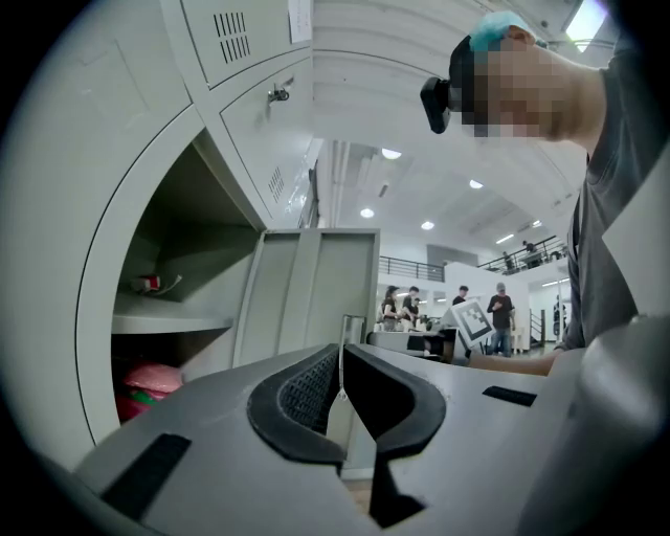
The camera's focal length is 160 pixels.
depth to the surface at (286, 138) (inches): 11.7
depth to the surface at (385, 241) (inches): 242.1
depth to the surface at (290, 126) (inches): 11.6
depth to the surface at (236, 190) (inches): 8.0
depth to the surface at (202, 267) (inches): 12.5
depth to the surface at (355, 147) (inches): 133.2
